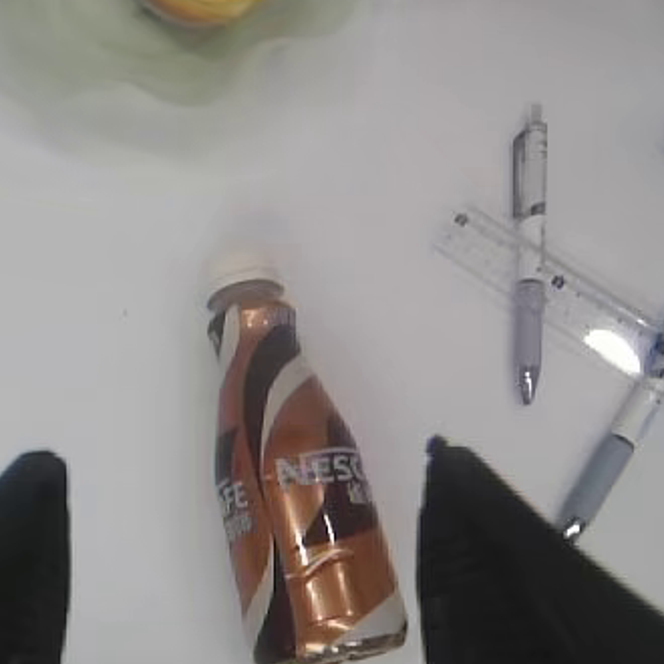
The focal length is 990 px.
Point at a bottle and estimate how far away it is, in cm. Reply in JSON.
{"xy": [320, 602], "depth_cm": 33.8}
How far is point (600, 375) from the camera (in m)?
0.431
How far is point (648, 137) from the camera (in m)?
0.480
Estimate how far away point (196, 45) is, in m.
0.493
